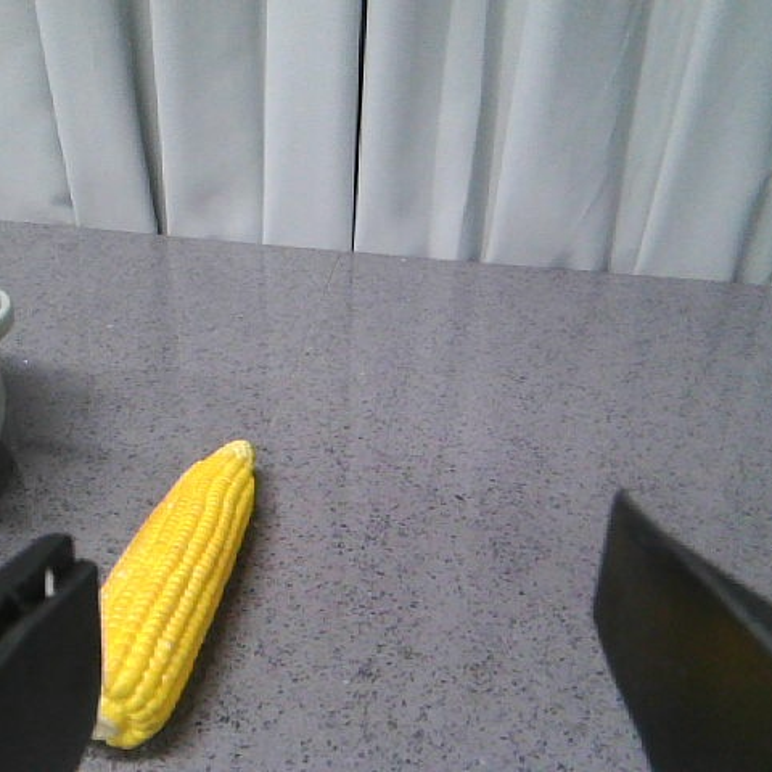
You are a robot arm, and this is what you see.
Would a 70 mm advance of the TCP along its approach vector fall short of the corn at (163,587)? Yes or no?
yes
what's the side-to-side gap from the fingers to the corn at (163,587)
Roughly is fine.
It's 7 cm left.
